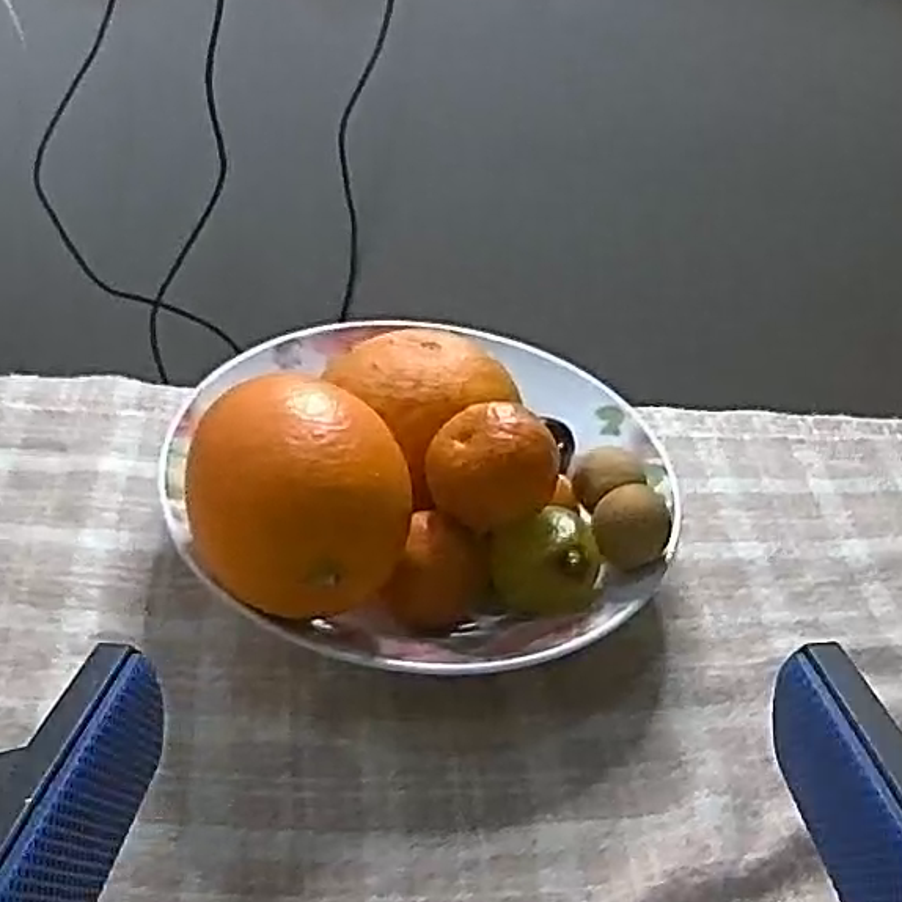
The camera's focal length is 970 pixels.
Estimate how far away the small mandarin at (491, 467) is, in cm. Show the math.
Real size ≈ 3.6 cm
Edge pixels: (466, 408), (514, 522)
Size in pixels = √((514 - 466)² + (522 - 408)²) = 124 px
Depth = focal length · real size / size in pixels = 970 · 3.6 / 124 = 28.2 cm
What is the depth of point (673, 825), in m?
0.257
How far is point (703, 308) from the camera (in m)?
0.729
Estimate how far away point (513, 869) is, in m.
0.241
